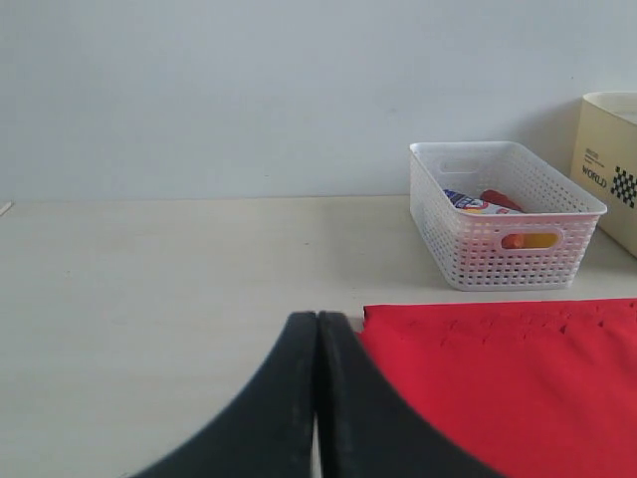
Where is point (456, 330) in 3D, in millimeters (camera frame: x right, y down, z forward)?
(120, 97, 422)

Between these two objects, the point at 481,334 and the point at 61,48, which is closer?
the point at 481,334

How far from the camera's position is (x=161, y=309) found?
460 mm

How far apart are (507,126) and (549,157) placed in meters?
0.082

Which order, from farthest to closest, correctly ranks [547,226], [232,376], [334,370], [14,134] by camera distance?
[14,134], [547,226], [232,376], [334,370]

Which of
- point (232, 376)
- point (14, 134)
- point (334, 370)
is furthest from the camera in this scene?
point (14, 134)

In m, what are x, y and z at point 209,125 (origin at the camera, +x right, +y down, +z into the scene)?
(-0.137, -0.116, 0.624)

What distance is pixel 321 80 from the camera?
1.981ft

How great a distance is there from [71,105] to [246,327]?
0.372 metres

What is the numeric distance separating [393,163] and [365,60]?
0.472 ft

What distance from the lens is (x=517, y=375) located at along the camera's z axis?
1.232ft

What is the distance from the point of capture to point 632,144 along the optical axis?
1.740ft

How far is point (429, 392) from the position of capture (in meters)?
0.359

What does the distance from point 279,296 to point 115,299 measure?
15.6 cm

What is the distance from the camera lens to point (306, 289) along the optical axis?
48.7 cm

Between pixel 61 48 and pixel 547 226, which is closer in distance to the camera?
pixel 547 226

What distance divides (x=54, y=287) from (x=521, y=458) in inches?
17.24

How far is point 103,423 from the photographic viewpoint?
346mm

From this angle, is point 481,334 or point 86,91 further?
point 86,91

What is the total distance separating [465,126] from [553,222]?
0.236 metres

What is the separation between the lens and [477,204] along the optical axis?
0.540 m

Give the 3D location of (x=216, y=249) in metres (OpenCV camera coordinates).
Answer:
(-0.114, 0.037, 0.558)

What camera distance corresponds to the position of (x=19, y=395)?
369 millimetres
